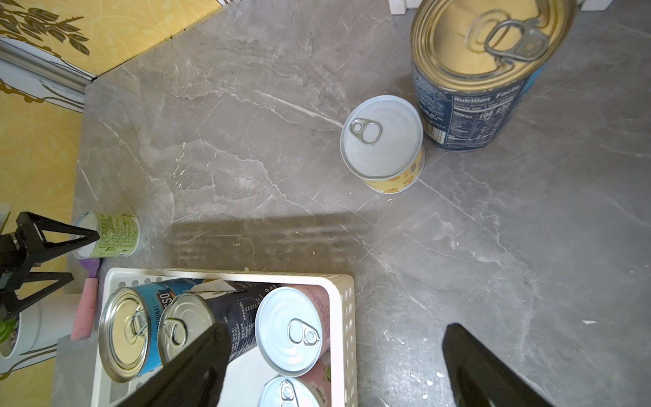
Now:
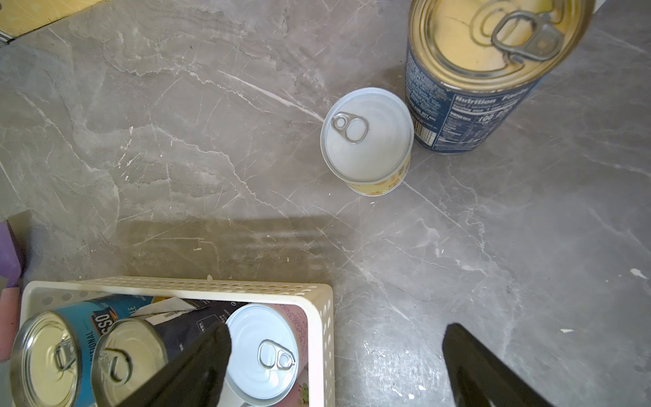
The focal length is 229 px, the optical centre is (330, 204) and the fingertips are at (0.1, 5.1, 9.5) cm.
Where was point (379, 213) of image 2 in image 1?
[396, 209]
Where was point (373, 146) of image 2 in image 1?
[386, 146]
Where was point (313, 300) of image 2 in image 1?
[335, 282]
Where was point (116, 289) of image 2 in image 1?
[175, 273]
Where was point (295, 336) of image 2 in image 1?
[320, 316]
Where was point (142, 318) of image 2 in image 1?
[196, 293]
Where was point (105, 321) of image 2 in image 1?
[167, 298]
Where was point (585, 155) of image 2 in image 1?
[603, 146]
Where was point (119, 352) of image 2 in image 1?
[178, 321]
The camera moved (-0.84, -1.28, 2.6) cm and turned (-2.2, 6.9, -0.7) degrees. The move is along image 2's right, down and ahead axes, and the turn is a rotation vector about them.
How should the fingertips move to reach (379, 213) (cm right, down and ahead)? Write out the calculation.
Match in image 1: (396, 209)
Lens distortion: small
Corrected for the turn = (396, 209) rotated by (2.2, -6.9, 0.7) degrees = (367, 201)
Parallax in x = 367 - 379 = -12 px
Pixels from centre = 367 - 330 = 37 px
Depth = (focal length * move right - pixels from centre * move ahead) / parallax = (229 * (-0.84) - 37 * 2.6) / (-12) = (-192.36 - 96.2) / (-12) = -288.56 / (-12) = 24.0 cm
Right of the camera = (x - centre x) * depth / focal length = (379 - 330) * 24.0 / 229 = 5.1 cm
Down from the camera = (y - centre y) * depth / focal length = (213 - 204) * 24.0 / 229 = 0.9 cm
From the fingertips = (right, down, depth) - fingertips = (5.1, 0.9, 24.0) - (0.1, 5.1, 9.5) = (5.0, -4.2, 14.5) cm
Is that point where the fingertips would close? no
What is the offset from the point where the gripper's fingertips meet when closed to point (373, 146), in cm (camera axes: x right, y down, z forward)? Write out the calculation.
Match in image 1: (386, 146)
Lens distortion: small
Corrected for the turn = (386, 146) rotated by (2.2, -6.9, 0.7) degrees = (359, 138)
Parallax in x = 359 - 373 = -14 px
Pixels from centre = 359 - 330 = 29 px
Depth = (focal length * move right - pixels from centre * move ahead) / parallax = (229 * (-0.84) - 29 * 2.6) / (-14) = (-192.36 - 75.4) / (-14) = -267.76 / (-14) = 19.1 cm
Right of the camera ~ 3.5 cm
Down from the camera ~ -4.5 cm
From the fingertips = (right, down, depth) - fingertips = (3.5, -4.5, 19.1) - (0.1, 5.1, 9.5) = (3.4, -9.6, 9.6) cm
Is that point where the fingertips would close? no
